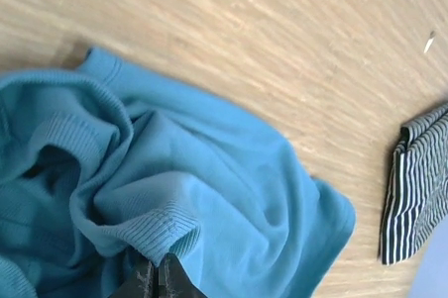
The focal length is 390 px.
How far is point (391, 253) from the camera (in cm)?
54.9
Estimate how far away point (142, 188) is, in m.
0.20
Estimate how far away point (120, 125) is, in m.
0.21
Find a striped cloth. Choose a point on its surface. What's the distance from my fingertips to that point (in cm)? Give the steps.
Where the fingertips would meet: pixel (158, 254), depth ≈ 14.9 cm
Striped cloth: pixel (434, 141), depth ≈ 49.6 cm
Ahead = object depth - fingertip depth = 49.6 - 14.9 = 34.7 cm
Right of the fingertips ≈ 34.7 cm
Down from the fingertips ≈ -10.3 cm
Straight-line distance = sqrt(ahead^2 + right^2 + down^2) = sqrt(34.7^2 + 34.7^2 + (-10.3)^2) = 50.1 cm
